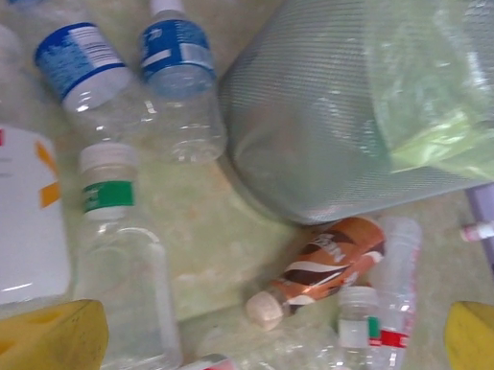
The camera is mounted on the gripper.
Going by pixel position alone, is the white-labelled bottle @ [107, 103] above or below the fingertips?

above

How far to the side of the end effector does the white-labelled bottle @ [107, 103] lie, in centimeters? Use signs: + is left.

12.6

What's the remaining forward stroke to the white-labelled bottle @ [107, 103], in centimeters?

20.0

